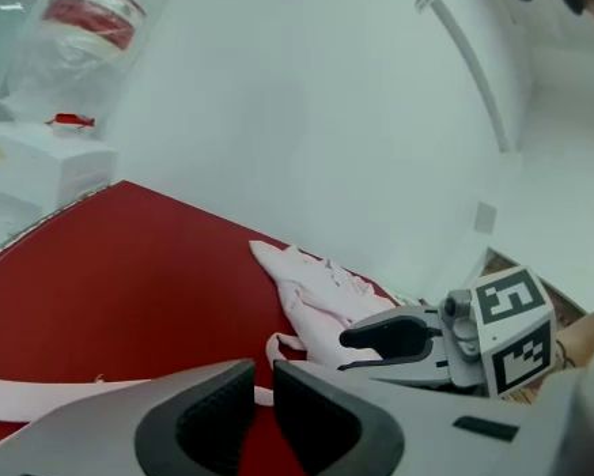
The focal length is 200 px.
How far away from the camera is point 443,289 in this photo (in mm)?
1389

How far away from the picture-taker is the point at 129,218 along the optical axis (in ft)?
1.022

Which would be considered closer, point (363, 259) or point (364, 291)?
point (364, 291)

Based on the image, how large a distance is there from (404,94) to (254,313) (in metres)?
0.983

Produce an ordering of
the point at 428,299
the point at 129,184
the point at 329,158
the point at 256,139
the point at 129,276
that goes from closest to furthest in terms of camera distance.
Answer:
the point at 129,276, the point at 129,184, the point at 256,139, the point at 329,158, the point at 428,299

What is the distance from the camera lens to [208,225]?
0.513 meters

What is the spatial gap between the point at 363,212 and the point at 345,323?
0.594 meters

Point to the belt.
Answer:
(29, 393)

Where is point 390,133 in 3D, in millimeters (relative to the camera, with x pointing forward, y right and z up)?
(788, 387, 425)

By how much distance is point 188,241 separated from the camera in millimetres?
365

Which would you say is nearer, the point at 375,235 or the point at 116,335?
the point at 116,335

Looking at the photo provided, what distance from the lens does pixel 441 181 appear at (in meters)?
1.026

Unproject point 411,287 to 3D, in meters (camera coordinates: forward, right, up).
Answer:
(1.301, 0.776, -0.315)

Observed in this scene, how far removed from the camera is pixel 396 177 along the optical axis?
2.897 feet

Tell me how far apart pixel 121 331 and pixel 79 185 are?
1.195 feet

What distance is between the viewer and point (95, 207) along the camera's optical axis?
0.270m

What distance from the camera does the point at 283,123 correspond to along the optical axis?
2.019 ft

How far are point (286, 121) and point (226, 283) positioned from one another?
54.6 cm
